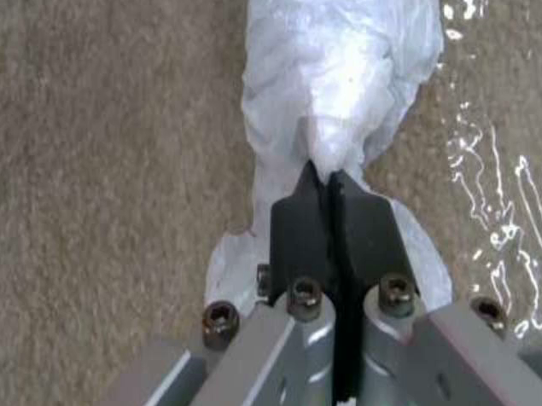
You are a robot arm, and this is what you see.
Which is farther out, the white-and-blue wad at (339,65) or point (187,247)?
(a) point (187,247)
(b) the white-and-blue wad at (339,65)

(a)

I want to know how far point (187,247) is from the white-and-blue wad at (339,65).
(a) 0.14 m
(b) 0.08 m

(b)

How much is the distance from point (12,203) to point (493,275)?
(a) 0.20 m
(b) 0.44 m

(a)

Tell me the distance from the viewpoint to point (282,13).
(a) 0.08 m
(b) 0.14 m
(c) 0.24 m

(b)

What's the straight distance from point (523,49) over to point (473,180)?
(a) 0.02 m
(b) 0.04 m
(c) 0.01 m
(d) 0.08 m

(b)

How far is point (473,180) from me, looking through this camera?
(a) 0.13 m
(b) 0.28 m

(a)

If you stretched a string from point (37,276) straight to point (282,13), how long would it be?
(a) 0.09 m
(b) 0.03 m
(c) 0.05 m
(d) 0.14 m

(d)

